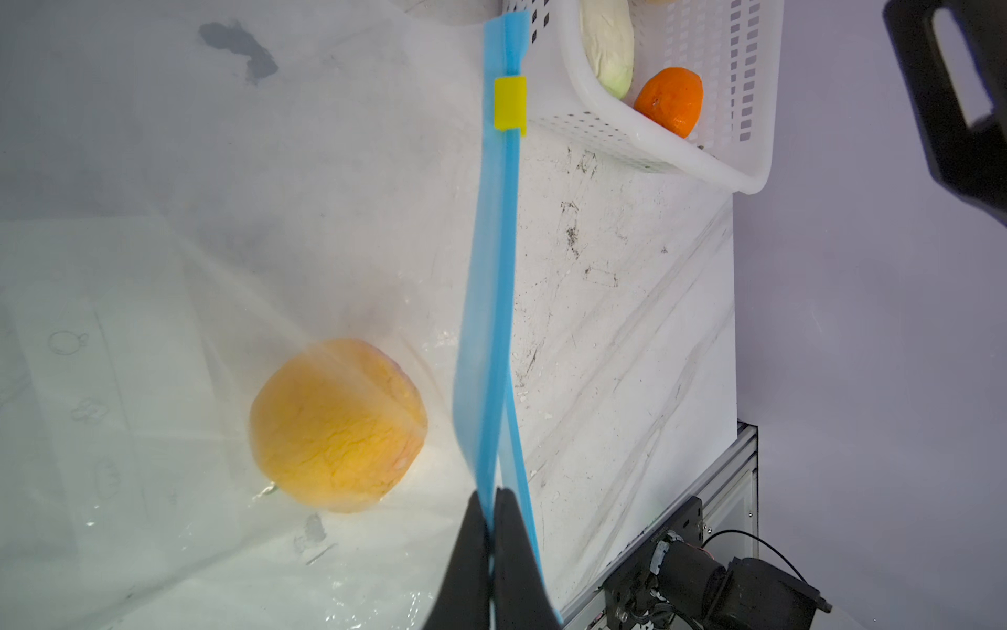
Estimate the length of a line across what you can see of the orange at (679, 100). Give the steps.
True size ~ 5.3 cm
Edge pixels: (647, 81), (699, 112)
Size in the image = sqrt((699 - 647)**2 + (112 - 81)**2) = 61 px
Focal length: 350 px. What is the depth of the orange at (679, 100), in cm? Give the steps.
Distance from the camera = focal length * true size / size in the image = 350 * 5.3 / 61 = 30.4 cm
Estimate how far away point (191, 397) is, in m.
0.172
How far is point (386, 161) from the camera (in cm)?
22.1
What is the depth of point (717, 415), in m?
0.520
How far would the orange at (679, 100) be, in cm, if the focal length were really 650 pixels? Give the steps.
Distance from the camera = focal length * true size / size in the image = 650 * 5.3 / 61 = 56.5 cm
